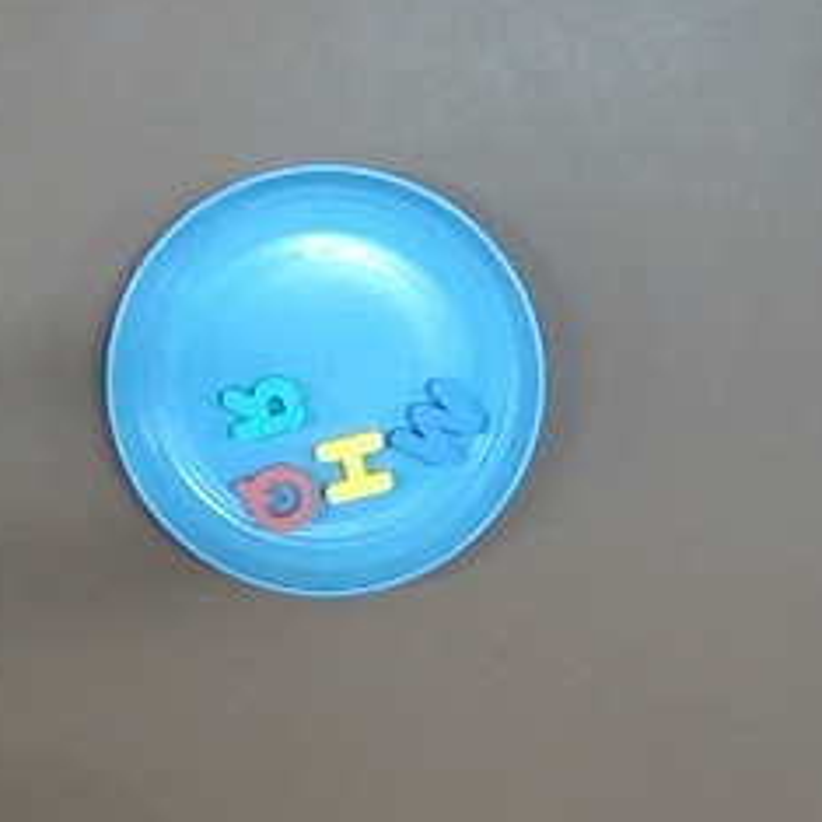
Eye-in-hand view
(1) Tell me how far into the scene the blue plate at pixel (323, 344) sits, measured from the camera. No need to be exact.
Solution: 63 centimetres
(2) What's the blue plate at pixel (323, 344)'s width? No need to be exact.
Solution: 20 centimetres
